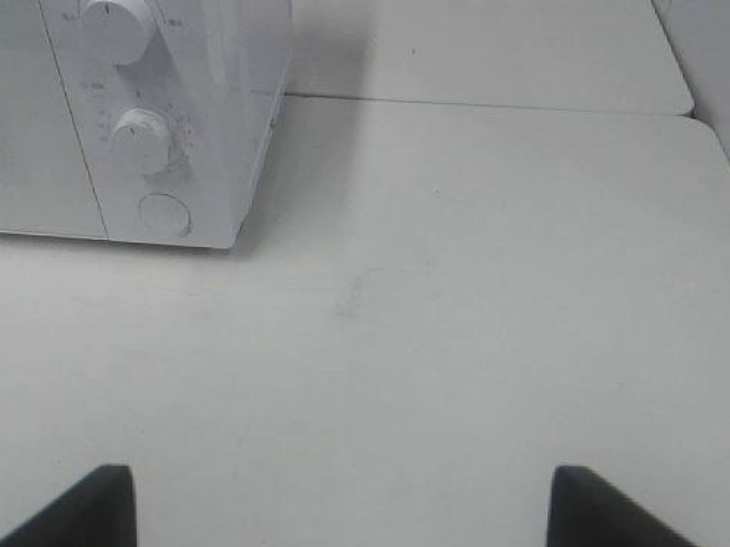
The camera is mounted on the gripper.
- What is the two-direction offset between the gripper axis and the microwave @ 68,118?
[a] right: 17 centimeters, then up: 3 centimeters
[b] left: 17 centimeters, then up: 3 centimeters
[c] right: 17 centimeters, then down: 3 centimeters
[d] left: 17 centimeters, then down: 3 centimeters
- b
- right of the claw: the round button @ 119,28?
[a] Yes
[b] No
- b
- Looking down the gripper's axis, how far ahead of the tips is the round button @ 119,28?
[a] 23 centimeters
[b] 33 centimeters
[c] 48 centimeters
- b
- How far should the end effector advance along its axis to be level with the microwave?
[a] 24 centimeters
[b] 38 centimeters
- b
